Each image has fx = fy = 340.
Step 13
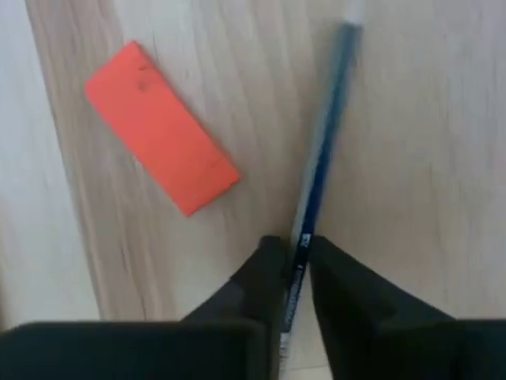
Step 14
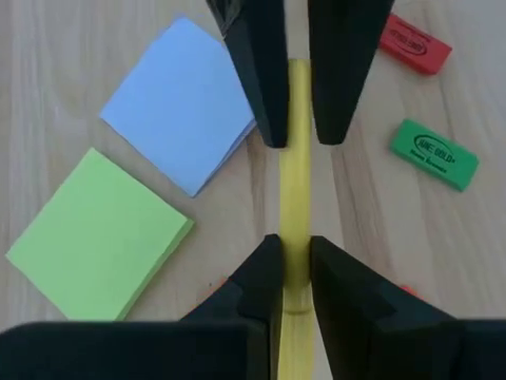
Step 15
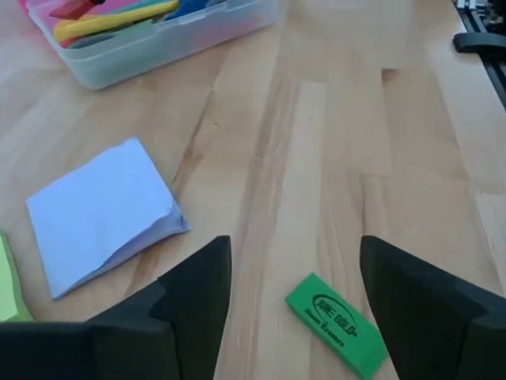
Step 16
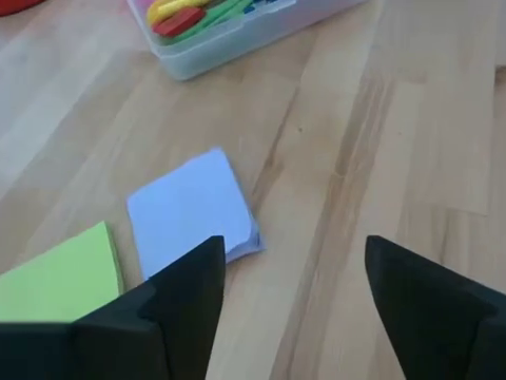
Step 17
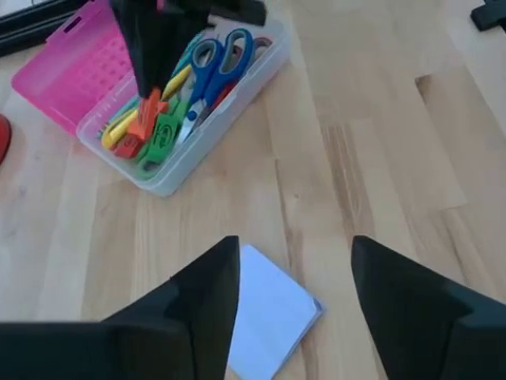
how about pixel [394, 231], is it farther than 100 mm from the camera yes
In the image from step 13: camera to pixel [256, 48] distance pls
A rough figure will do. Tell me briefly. I'd estimate 88 mm.
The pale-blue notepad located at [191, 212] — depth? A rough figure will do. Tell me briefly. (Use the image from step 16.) Roughly 215 mm.
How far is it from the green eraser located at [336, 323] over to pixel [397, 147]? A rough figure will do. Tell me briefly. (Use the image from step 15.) Best guess: 135 mm.
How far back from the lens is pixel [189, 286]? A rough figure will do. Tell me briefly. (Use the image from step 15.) I'd say 73 mm.
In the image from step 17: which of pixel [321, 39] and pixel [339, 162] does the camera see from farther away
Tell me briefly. Probably pixel [321, 39].
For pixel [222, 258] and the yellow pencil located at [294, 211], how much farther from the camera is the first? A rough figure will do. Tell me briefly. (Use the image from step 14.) Roughly 86 mm farther from the camera.
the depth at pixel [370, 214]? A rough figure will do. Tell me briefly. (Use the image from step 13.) Close to 95 mm.
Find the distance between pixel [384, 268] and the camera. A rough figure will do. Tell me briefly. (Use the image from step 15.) About 87 mm.
